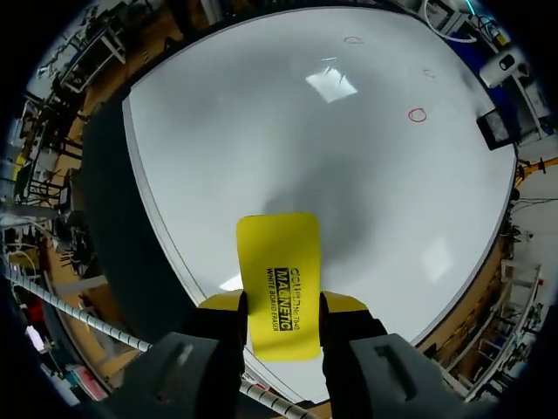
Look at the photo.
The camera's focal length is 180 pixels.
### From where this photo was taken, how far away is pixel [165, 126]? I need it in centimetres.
about 17.5 centimetres

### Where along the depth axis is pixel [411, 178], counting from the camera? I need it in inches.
about 6.7 inches

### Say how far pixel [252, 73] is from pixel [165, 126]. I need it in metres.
about 0.127 metres

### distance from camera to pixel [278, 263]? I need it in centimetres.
about 9.4 centimetres

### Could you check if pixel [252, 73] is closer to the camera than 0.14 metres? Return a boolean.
false

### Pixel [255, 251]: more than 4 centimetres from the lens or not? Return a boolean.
true

